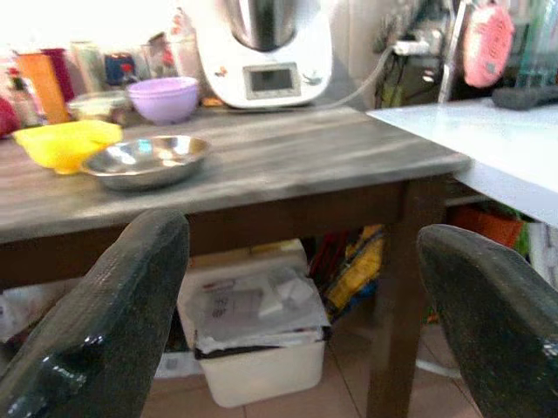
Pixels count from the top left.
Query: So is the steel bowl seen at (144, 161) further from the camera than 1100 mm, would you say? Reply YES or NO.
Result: NO.
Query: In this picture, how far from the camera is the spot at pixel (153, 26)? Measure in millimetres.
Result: 901 mm.
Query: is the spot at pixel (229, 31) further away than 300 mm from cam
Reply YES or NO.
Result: YES.
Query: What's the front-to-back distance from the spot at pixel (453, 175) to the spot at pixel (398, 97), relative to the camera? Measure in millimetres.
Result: 483 mm.
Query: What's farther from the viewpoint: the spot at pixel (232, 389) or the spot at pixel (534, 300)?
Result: The spot at pixel (232, 389).
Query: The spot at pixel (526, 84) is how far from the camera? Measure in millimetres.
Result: 767 mm.
